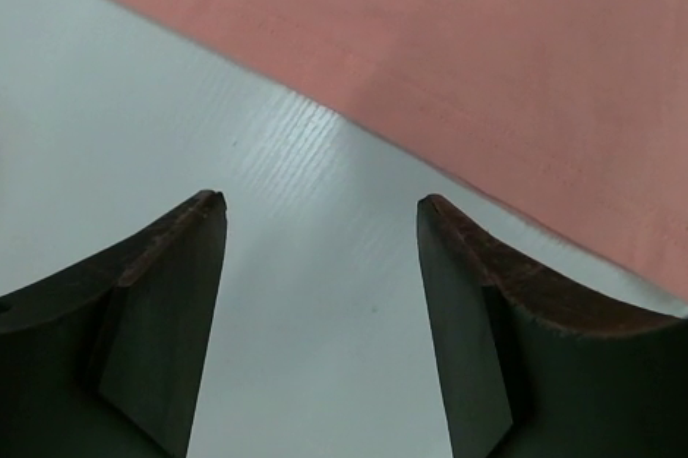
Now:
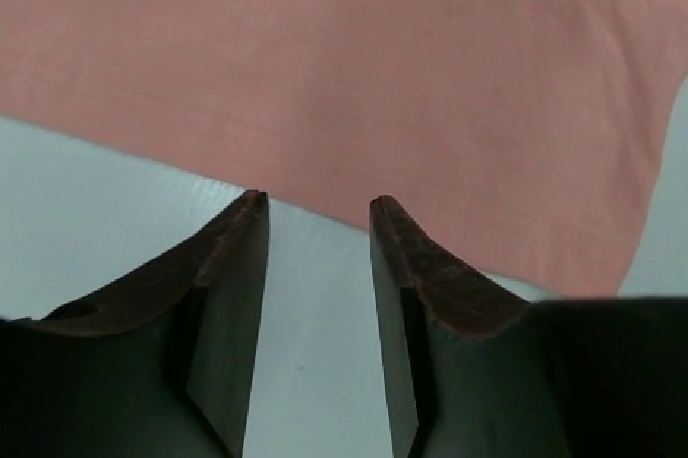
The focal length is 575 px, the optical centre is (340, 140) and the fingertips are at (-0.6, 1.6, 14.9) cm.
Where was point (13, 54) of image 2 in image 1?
out of view
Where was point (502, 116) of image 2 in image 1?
[628, 92]
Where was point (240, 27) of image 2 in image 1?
out of view
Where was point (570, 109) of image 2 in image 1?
out of view
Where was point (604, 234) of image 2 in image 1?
out of view
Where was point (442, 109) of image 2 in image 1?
[567, 75]
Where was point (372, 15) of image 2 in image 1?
out of view
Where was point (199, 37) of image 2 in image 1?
out of view
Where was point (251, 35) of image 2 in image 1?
out of view
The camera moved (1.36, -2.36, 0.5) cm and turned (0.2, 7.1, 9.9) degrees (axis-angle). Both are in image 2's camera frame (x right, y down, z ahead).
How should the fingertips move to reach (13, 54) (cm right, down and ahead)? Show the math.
Same point in image 1: out of view, so can't triangulate
Estimated depth: about 21.7 cm
Right of the camera: about -12.5 cm
Down from the camera: about -3.3 cm
From the fingertips = (right, down, depth) - fingertips = (-12.5, -3.3, 21.7) - (-0.6, 1.6, 14.9) = (-11.9, -4.9, 6.8) cm
Between the fingers? no
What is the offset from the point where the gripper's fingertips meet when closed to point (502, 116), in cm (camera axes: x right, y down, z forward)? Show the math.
Same point in image 1: (628, 92)
Lens distortion: small
Without the rotation = (628, 92) rotated by (-0.2, -7.1, -9.9) degrees = (532, 56)
Parallax in y = 56 - 116 = -60 px
Pixels from centre = 56 - 140 = -84 px
Depth = (focal length * move down - pixels from centre * move ahead) / parallax = (575 * (-2.36) - (-84) * 0.5) / (-60) = (-1357 - (-42)) / (-60) = -1315 / (-60) = 21.9 cm
Right of the camera = (x - centre x) * depth / focal length = (502 - 340) * 21.9 / 575 = 6.2 cm
Down from the camera = (y - centre y) * depth / focal length = (116 - 140) * 21.9 / 575 = -0.9 cm
From the fingertips = (right, down, depth) - fingertips = (6.2, -0.9, 21.9) - (-0.6, 1.6, 14.9) = (6.8, -2.5, 7.0) cm
Between the fingers? no
